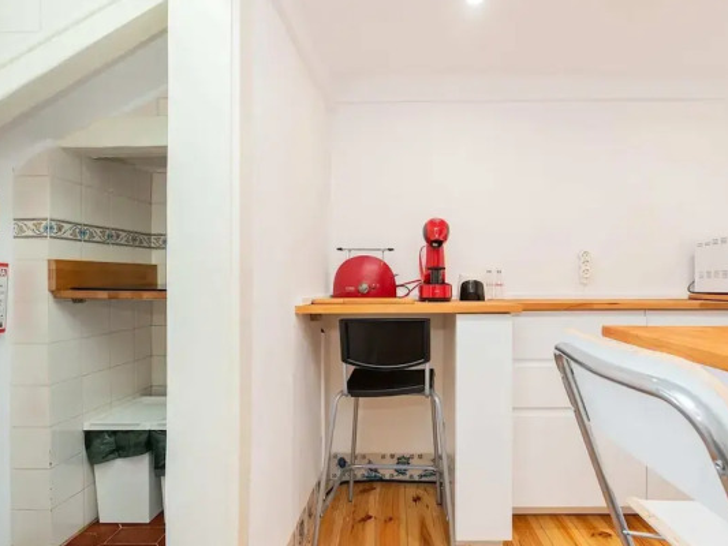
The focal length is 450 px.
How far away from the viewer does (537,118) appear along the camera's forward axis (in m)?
2.63

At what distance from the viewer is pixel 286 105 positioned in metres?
1.71

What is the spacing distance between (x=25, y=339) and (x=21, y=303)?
0.15m

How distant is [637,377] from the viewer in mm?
465

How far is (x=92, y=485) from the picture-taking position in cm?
210

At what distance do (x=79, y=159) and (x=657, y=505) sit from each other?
7.83 feet

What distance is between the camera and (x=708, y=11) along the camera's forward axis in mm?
1908

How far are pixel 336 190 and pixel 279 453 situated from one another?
5.17 feet

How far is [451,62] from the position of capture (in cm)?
241

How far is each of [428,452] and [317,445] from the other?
68cm

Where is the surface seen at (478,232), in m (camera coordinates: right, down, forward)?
(0.68, -0.24, 2.65)

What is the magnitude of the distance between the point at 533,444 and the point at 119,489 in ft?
6.32

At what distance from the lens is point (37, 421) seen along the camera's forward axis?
1865 millimetres

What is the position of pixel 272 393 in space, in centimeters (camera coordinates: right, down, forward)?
(-31, 40, 150)

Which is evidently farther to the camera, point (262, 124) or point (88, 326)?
point (88, 326)

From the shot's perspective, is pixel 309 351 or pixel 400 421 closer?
pixel 309 351

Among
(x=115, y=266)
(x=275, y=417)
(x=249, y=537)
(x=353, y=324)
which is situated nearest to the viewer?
(x=249, y=537)

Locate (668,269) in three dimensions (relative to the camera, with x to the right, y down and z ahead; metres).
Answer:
(1.77, -0.02, 2.60)

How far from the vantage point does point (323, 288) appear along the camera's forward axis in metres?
2.43

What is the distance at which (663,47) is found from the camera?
2215 mm

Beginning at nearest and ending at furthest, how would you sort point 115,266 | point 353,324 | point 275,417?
point 275,417 < point 353,324 < point 115,266

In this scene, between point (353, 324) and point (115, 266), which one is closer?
point (353, 324)

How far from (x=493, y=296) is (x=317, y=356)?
1026mm
